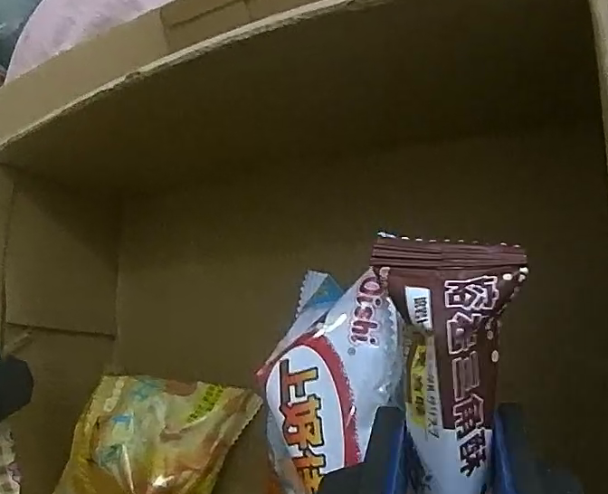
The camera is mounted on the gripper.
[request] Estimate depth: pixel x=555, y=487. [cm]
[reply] Depth: 8.1 cm.
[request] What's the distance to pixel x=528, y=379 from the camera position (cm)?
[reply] It's about 19.2 cm away.
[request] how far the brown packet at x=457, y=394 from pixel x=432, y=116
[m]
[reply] Around 0.139 m.
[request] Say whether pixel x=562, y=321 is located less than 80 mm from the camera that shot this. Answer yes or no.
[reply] No
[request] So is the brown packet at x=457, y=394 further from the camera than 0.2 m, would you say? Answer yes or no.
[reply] No
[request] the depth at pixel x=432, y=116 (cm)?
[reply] 21.0 cm, roughly.
